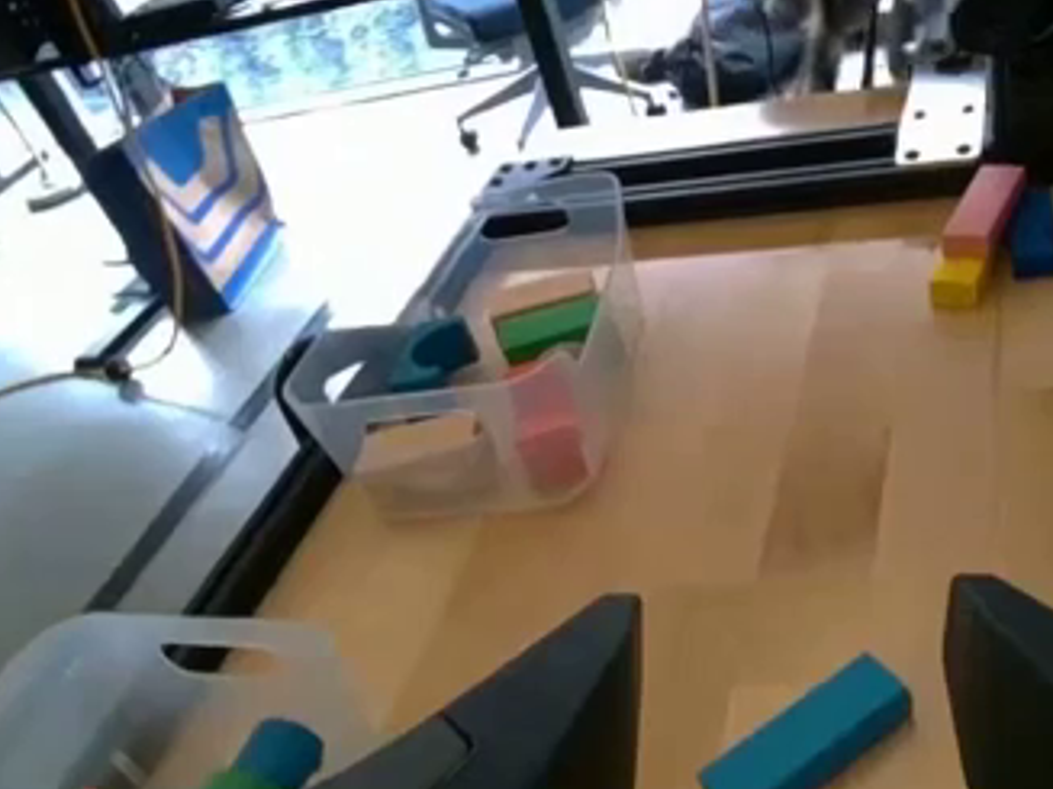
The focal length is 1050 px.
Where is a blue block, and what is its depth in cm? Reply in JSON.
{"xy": [809, 742], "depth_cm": 35.3}
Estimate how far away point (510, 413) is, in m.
0.476
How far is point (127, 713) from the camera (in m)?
0.416
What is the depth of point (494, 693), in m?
0.076
